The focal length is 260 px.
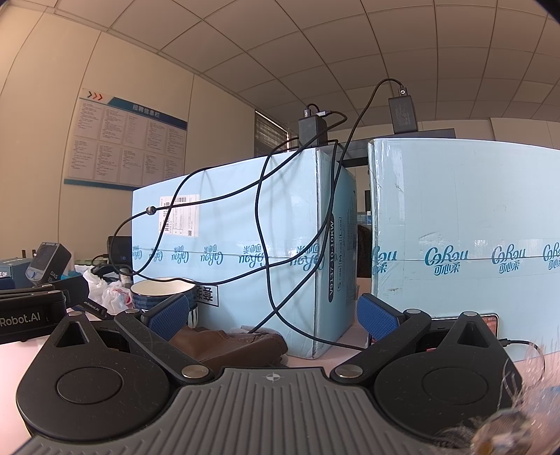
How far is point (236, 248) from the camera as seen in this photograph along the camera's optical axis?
1.235 ft

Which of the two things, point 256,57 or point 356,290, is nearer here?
point 356,290

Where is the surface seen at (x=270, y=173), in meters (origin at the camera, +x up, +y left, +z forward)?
(0.074, 0.001, 0.319)

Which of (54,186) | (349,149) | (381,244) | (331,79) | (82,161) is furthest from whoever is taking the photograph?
(331,79)

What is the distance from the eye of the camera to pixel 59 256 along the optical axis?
309mm

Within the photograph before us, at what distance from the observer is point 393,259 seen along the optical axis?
0.256 m

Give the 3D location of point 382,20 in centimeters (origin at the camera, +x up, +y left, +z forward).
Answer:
(172.5, -90.1, 145.3)

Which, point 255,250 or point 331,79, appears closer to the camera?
point 255,250

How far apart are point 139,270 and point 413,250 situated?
0.512m

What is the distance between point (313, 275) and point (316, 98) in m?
3.206

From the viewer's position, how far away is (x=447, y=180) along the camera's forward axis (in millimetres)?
233

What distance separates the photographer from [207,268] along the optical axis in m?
0.413

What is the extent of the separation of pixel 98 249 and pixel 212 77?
6.898 feet

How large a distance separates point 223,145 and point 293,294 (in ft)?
9.084

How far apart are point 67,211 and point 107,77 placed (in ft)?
3.691

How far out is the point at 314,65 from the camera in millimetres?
2251

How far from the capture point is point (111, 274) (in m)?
0.591

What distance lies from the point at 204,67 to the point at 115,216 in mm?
1736

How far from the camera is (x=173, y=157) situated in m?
2.204

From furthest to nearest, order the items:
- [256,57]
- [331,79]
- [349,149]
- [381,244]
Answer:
[331,79] → [256,57] → [349,149] → [381,244]

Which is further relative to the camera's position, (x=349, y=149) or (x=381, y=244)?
(x=349, y=149)

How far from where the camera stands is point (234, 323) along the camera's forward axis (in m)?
0.379

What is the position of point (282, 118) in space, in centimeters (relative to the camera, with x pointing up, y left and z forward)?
(169.0, -16.4, 361.8)
